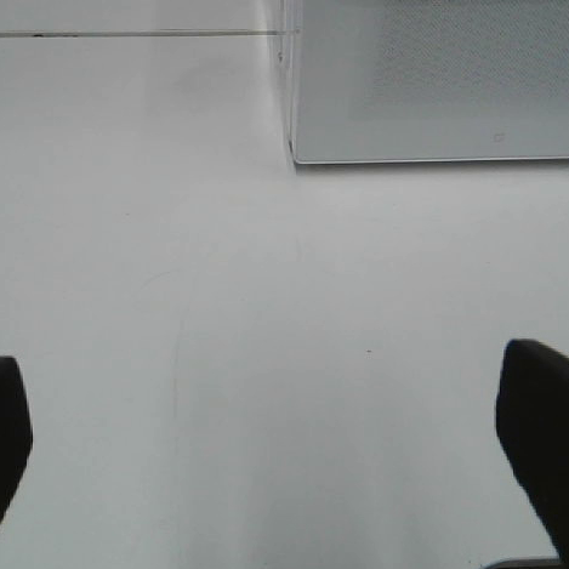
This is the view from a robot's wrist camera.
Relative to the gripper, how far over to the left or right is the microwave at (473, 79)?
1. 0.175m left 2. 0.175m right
2. 0.175m right
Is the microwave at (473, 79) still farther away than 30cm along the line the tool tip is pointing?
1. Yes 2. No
1. Yes
